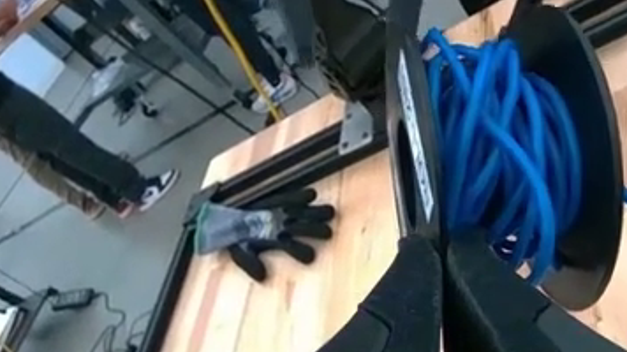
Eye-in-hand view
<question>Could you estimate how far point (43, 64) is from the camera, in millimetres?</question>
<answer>Approximately 4344 mm.</answer>
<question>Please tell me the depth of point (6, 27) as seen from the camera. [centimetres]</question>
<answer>Approximately 276.1 cm.</answer>
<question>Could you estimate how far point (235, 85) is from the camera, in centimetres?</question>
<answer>Approximately 318.6 cm.</answer>
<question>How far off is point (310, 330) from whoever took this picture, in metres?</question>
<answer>Approximately 0.602 m.</answer>
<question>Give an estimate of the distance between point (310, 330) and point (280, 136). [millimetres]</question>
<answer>Approximately 385 mm.</answer>
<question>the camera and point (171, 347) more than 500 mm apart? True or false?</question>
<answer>True.</answer>
